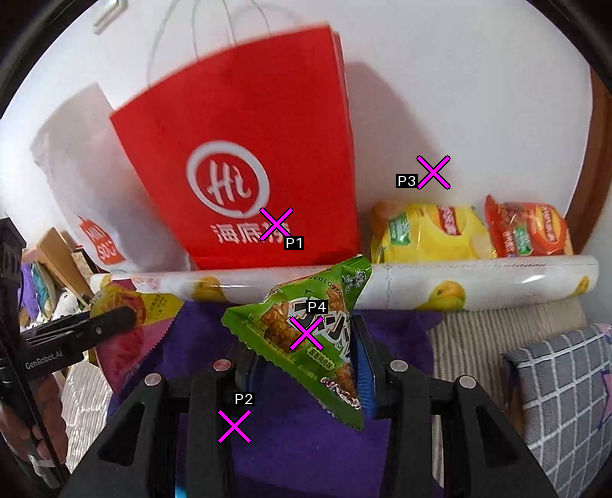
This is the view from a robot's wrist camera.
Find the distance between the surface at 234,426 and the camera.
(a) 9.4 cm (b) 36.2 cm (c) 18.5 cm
c
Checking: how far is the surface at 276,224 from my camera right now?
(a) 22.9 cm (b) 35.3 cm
a
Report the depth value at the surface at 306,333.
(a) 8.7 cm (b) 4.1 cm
a
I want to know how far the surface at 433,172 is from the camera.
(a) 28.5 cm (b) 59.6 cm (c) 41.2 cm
a
